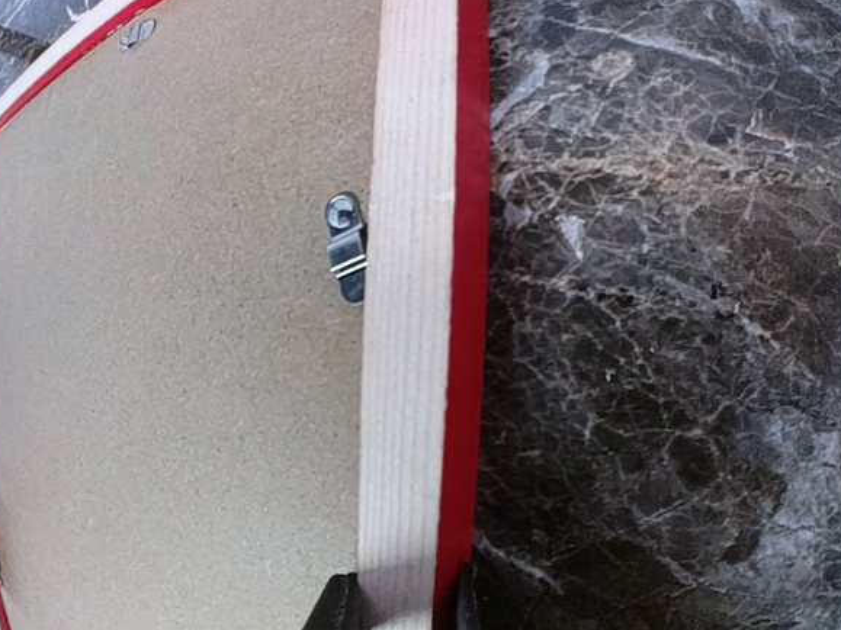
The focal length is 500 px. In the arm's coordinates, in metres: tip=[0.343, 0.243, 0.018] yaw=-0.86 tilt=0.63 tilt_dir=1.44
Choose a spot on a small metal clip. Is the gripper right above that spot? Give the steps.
Small metal clip: pixel (347, 225)
Going straight down, the gripper lands at: (408, 594)
Offset right in the image ≈ -0.014 m
Offset up in the image ≈ 0.076 m
Image right, in the arm's axes = (cos(yaw), sin(yaw)) = (cos(-0.86), sin(-0.86)) = (0.652, -0.758)
Image up, in the arm's axes = (-sin(yaw), cos(yaw)) = (0.758, 0.652)
Move = offset right * image right + offset up * image up = -0.014 * (0.652, -0.758) + 0.076 * (0.758, 0.652) = (0.048, 0.060) m
Goal = tip + move = (0.343, 0.243) + (0.048, 0.060) = (0.391, 0.303) m
Length of the move = sqrt(0.048^2 + 0.060^2) = 0.077 m
Lined up (within 0.02 m)? 0.077 >= 0.02, so no
